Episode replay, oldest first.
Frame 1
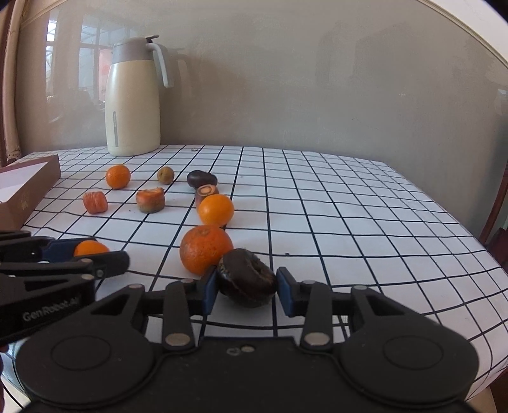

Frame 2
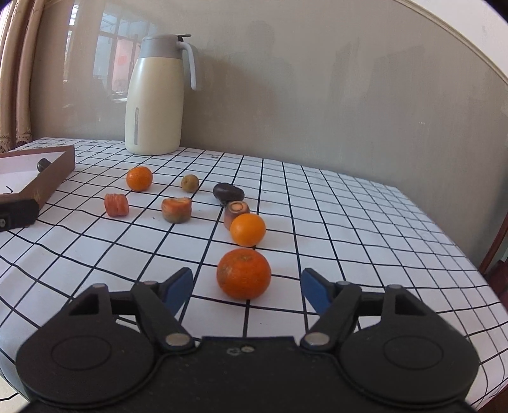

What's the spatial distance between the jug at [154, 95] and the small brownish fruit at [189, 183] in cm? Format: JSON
{"result_cm": 24.4}
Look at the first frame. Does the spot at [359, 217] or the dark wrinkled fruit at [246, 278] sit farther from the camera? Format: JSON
{"result": "spot at [359, 217]"}
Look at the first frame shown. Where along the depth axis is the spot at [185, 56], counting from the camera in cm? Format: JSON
{"result_cm": 48.0}
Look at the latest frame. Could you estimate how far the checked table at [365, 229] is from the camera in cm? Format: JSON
{"result_cm": 33.0}
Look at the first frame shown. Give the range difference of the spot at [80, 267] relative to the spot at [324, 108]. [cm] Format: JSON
{"result_cm": -42.5}
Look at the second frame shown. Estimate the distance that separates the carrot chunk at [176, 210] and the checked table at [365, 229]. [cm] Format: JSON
{"result_cm": 26.8}
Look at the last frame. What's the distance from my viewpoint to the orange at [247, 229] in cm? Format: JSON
{"result_cm": 24.0}
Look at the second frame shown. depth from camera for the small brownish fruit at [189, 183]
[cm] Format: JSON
{"result_cm": 33.4}
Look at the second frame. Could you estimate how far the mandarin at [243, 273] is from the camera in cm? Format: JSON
{"result_cm": 17.1}
